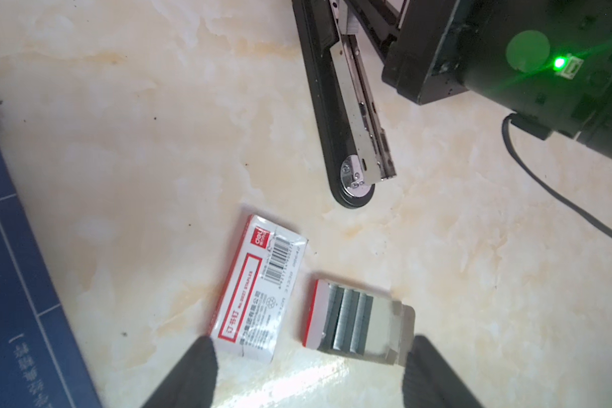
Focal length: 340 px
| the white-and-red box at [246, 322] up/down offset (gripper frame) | Down 7 centimetres |
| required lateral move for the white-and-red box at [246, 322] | Left |
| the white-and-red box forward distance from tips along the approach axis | 7 centimetres |
